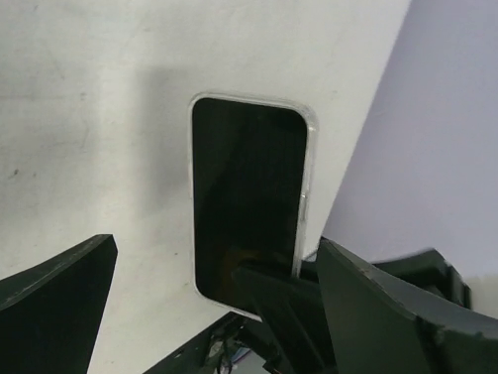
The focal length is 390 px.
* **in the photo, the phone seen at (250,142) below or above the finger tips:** Above
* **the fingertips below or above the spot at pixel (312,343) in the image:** Above
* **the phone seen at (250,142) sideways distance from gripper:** Right by 0.7 inches
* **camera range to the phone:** 8.4 inches
